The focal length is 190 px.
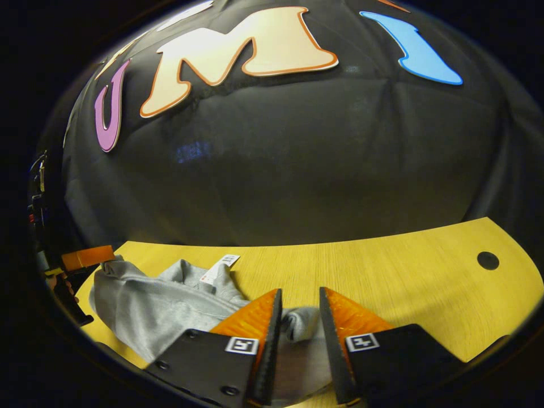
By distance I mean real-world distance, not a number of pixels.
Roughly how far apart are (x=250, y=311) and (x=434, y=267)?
0.958 feet

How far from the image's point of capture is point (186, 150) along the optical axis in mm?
308

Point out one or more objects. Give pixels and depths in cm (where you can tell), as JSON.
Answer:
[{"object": "garment", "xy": [157, 309]}, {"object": "tag", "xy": [219, 268], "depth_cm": 29.8}]

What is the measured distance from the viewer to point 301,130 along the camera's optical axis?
0.826 feet

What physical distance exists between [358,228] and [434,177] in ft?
0.619

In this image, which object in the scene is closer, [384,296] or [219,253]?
[384,296]

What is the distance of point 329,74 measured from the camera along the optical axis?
0.646 ft

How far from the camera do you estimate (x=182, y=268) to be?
31.0 centimetres

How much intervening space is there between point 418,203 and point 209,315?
408 mm

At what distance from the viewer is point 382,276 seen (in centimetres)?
22.0

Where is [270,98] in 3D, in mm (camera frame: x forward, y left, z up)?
(236, 10, 184)

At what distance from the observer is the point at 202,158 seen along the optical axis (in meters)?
0.310

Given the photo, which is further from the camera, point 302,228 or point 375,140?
point 302,228

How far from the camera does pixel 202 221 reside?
0.387 m

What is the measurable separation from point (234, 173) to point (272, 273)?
0.683ft

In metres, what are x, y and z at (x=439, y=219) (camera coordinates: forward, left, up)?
(0.259, -0.348, -0.035)

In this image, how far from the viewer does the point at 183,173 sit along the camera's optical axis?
1.096ft

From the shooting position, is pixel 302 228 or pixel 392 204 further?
pixel 302 228
